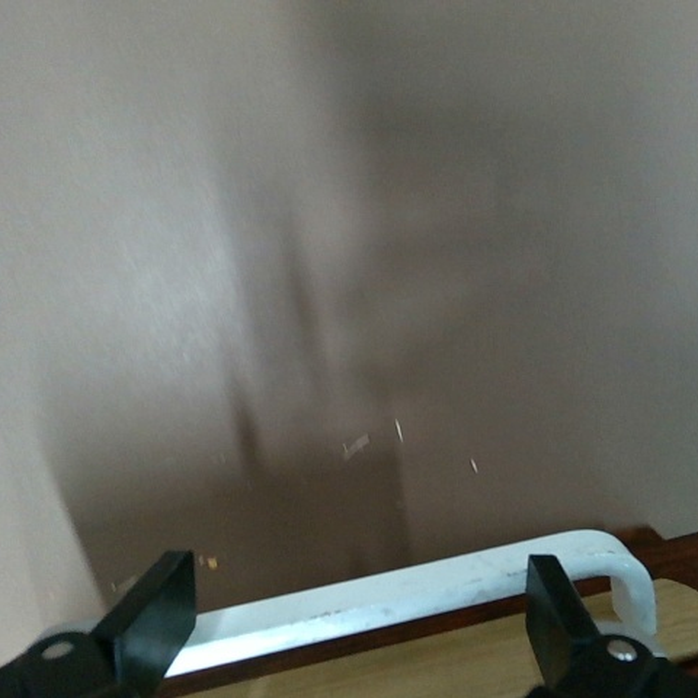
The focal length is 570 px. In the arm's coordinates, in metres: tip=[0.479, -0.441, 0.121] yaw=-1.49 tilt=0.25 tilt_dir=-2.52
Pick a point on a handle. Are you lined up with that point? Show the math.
Handle: at (511, 575)
Spot straight below the gripper: (344, 402)
Error right in the picture ≈ 0.045 m
Error up in the picture ≈ -0.007 m
Picture right, in the arm's axes = (cos(yaw), sin(yaw)) = (cos(-1.49), sin(-1.49)) = (0.081, -0.997)
Picture up, in the arm's axes = (-sin(yaw), cos(yaw)) = (0.997, 0.081)
Move = error right · picture right + error up · picture up = 0.045 · (0.081, -0.997) + (-0.007) · (0.997, 0.081) = (-0.003, -0.045) m
New position = tip + move = (0.479, -0.441) + (-0.003, -0.045) = (0.476, -0.486) m
Distance to move = √((-0.003)² + (-0.045)²) = 0.045 m
Lined up (within 0.02 m)? 0.045 ≥ 0.02, so no
